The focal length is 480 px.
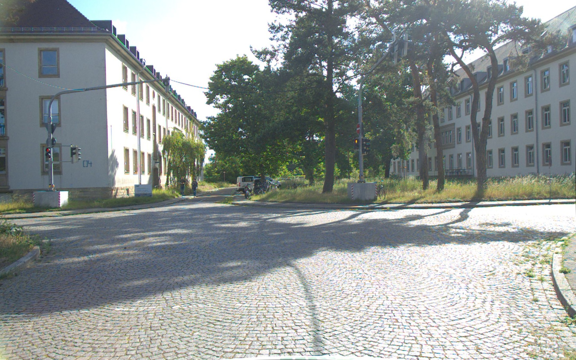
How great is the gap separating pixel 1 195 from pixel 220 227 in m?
29.1

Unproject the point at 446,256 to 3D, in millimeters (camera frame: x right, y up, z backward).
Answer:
(2908, -1432, -9178)

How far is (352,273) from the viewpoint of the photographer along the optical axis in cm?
771

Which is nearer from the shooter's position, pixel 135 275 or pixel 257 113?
pixel 135 275

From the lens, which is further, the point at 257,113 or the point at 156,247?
the point at 257,113

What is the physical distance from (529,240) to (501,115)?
162ft

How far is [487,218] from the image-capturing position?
650 inches

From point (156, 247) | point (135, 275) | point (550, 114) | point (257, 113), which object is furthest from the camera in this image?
point (550, 114)

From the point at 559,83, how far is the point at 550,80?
1.42 meters

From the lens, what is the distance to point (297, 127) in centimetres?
3318

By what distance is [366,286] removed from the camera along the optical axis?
6.66 metres

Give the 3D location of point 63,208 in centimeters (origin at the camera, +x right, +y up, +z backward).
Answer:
(-1287, -170, -2723)

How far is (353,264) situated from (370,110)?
2213cm

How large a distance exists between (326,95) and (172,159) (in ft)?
103

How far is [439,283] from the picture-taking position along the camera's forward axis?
695 centimetres

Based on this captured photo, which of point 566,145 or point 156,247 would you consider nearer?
point 156,247

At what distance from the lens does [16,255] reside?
9.51m

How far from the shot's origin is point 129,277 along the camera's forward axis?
25.4 ft

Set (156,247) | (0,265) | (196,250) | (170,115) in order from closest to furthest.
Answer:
1. (0,265)
2. (196,250)
3. (156,247)
4. (170,115)

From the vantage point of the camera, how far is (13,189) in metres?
36.3

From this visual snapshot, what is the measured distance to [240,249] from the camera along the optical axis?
33.8ft

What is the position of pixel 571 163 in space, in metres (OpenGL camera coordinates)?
(25.55, 1.18, -44.49)

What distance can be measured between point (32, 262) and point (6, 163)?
31494mm
